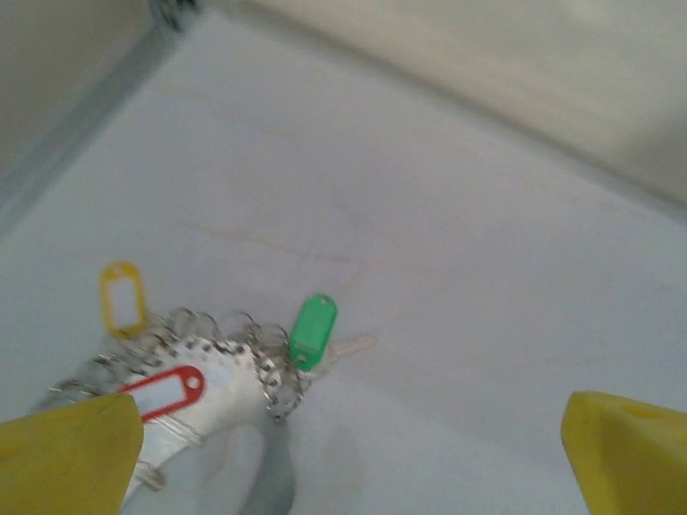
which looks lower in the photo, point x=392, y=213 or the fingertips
the fingertips
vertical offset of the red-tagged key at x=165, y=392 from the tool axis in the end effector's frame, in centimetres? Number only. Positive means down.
9.8
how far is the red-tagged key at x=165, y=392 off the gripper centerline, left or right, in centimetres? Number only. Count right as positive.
-10.2
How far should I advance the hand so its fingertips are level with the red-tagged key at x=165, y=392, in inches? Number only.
4.3
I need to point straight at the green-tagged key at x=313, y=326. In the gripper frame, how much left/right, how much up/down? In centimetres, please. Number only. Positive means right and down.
[-2.1, 8.0]
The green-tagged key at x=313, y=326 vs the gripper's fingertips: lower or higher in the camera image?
higher
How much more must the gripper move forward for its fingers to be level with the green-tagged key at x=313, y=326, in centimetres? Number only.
14.7
